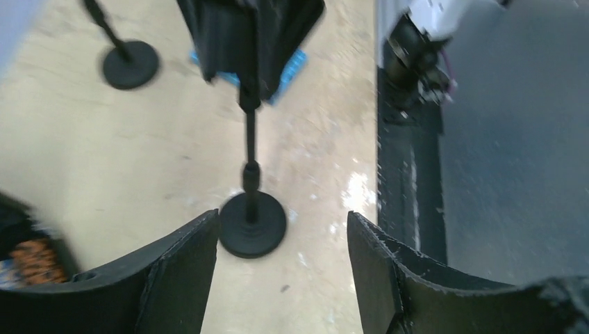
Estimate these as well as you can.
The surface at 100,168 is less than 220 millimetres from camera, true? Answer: No.
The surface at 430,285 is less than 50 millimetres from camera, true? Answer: No.
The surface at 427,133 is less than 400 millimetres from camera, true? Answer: No.
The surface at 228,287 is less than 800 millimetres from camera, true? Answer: Yes.
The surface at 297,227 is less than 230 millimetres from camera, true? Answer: No.
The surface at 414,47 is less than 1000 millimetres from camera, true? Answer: Yes.
